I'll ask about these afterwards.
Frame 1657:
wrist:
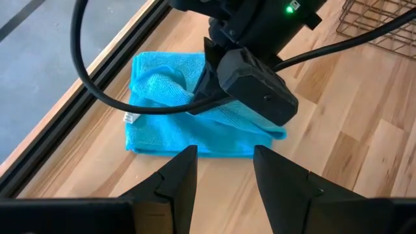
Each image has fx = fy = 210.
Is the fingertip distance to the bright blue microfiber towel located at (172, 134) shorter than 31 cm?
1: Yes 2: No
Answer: 1
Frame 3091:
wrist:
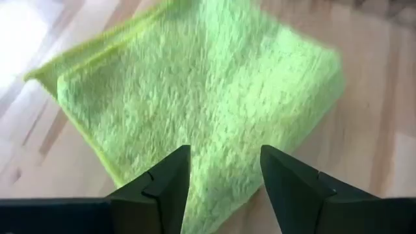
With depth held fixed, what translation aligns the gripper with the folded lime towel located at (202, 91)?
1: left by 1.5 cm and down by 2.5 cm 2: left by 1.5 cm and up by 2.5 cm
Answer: 2
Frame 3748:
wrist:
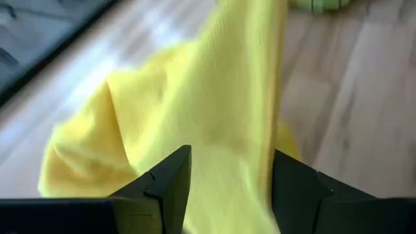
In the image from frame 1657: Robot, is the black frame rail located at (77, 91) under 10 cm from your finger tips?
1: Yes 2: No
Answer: 2
